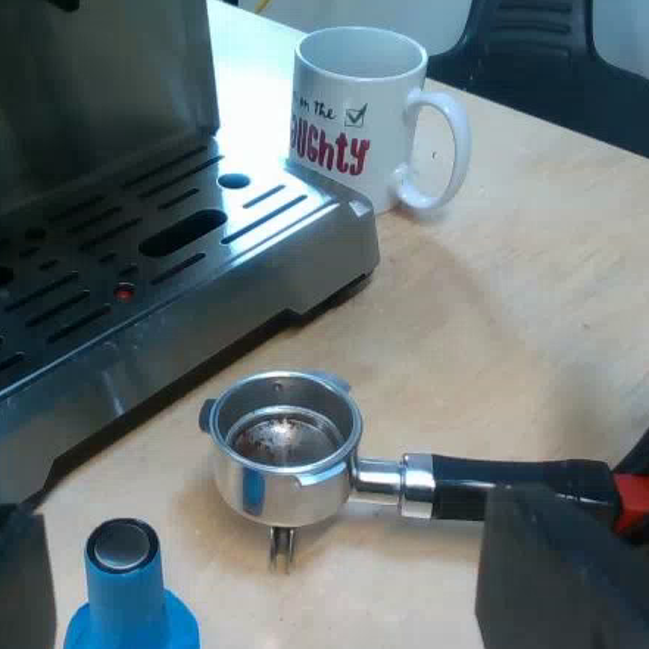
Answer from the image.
To shift a zoomed-in viewing window from the white mug near 367,115 over to the dark chair near 555,52, would the window move left or right?
A) left
B) right
B
If a robot sorting these two by position mixed up its rule and ordered them left-to-right instead of right-to-left, which comes first, the blue tamper near 128,611 or the white mug near 367,115?
A) the white mug
B) the blue tamper
B
To focus on the dark chair near 555,52 instead of the blue tamper near 128,611, should a photographer set the lens farther or nearer?
A) farther
B) nearer
A
Someone told to hand over the left one of the blue tamper near 128,611 and the dark chair near 555,52, as seen in this photo, gives the blue tamper near 128,611. Was that wrong?
A) yes
B) no
B
